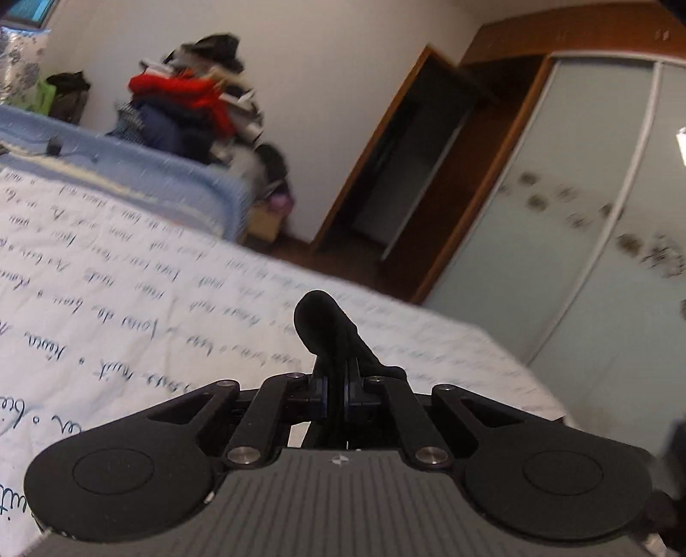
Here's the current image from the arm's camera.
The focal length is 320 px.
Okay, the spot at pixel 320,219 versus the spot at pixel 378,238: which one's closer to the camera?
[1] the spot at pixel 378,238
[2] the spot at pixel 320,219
2
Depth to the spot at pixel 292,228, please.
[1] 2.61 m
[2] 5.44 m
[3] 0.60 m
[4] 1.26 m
1
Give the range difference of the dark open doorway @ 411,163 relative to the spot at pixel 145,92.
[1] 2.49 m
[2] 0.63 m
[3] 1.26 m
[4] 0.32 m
1
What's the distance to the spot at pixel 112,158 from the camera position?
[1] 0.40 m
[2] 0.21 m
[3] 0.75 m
3
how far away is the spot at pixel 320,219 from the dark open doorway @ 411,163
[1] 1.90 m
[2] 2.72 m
1
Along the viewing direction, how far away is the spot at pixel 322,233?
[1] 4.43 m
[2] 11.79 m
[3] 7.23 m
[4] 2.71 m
4
